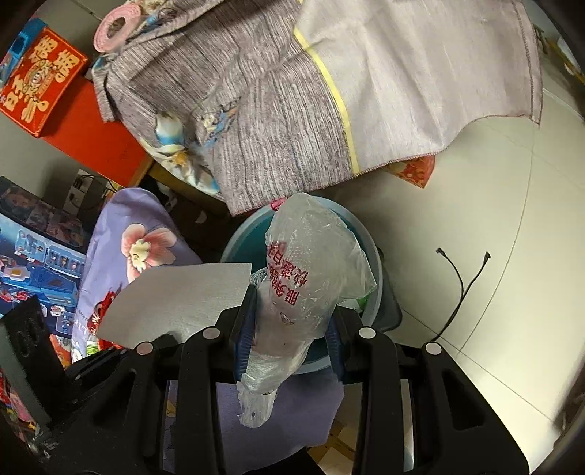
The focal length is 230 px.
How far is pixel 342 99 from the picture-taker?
27.1 cm

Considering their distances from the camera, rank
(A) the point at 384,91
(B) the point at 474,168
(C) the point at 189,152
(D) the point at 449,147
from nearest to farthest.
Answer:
1. (A) the point at 384,91
2. (C) the point at 189,152
3. (B) the point at 474,168
4. (D) the point at 449,147

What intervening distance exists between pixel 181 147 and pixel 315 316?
19.77 inches

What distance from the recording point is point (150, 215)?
16.15 inches

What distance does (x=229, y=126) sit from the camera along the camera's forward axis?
35.8 centimetres

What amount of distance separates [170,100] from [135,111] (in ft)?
0.280

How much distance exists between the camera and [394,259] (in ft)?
2.017

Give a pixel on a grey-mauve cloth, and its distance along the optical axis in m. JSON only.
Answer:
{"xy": [292, 109], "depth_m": 0.305}

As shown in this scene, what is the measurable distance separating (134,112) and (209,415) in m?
0.547

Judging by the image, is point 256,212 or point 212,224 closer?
point 256,212

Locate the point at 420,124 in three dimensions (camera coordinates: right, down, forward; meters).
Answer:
(0.202, -0.171, 0.274)

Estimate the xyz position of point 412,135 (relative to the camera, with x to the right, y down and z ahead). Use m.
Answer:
(0.194, -0.156, 0.291)

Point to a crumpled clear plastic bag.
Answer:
(307, 270)

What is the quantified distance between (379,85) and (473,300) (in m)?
0.585

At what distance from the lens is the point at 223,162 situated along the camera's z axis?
14.24 inches

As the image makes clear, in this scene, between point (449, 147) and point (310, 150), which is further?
point (449, 147)

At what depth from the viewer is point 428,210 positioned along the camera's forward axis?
0.605 metres

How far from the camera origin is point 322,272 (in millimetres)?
89

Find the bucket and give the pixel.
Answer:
(369,249)

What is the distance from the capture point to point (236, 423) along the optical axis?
166 millimetres

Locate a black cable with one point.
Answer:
(460, 285)
